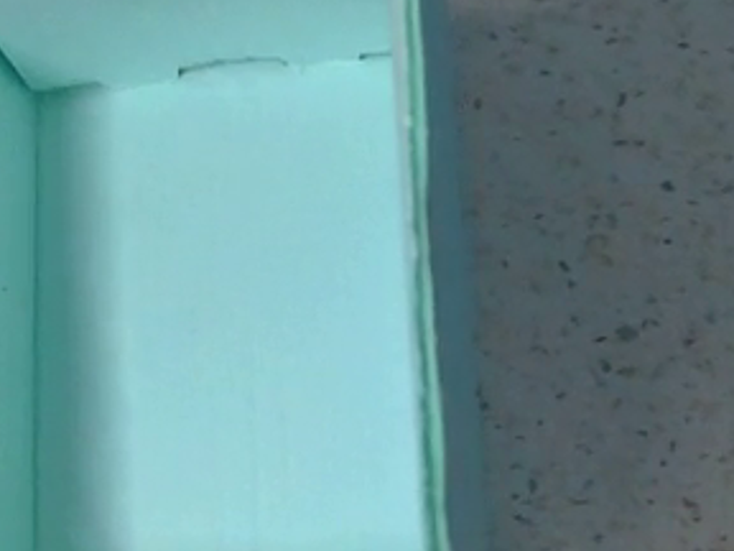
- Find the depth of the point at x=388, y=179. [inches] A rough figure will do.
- Around 10 inches
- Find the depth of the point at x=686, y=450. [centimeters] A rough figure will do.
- Around 22 centimeters
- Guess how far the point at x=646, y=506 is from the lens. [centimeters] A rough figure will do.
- Around 22 centimeters
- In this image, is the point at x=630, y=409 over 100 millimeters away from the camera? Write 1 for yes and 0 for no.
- 1
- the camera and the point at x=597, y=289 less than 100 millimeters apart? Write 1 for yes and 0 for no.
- 0
